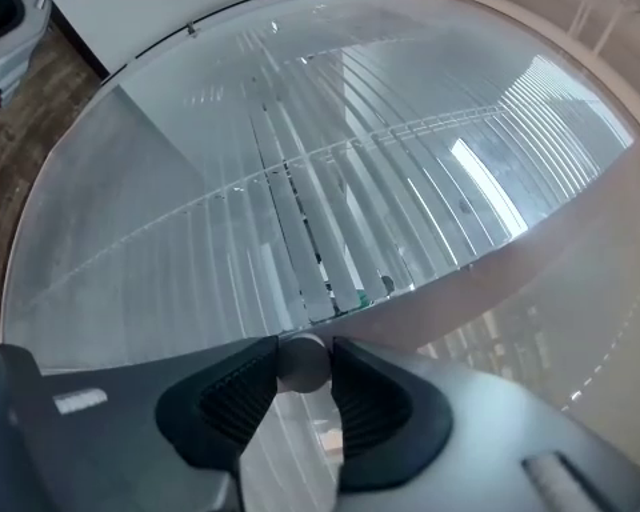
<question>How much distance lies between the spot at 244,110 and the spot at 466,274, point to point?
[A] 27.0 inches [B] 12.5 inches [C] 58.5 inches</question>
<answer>B</answer>
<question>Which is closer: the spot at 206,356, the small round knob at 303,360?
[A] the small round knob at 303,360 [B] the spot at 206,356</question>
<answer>B</answer>
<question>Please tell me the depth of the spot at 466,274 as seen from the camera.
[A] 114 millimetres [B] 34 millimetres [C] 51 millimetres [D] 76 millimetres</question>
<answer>A</answer>
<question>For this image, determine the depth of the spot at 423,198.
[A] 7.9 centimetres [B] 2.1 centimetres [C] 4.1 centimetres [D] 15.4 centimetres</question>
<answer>D</answer>
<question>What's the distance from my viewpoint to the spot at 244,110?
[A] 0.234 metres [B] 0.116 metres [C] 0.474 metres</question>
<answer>A</answer>
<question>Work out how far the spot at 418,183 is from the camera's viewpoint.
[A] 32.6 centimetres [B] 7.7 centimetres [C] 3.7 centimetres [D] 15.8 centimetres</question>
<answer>D</answer>
